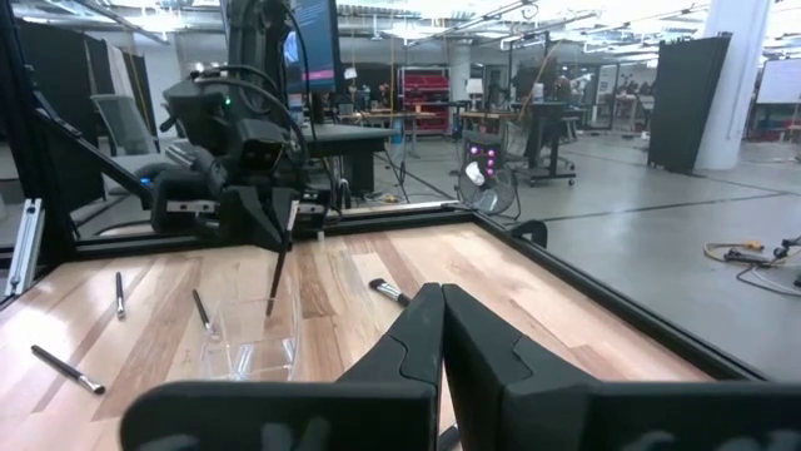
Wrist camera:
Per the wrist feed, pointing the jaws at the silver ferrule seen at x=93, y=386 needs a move down.
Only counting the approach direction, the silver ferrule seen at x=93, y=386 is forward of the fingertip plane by seven inches.
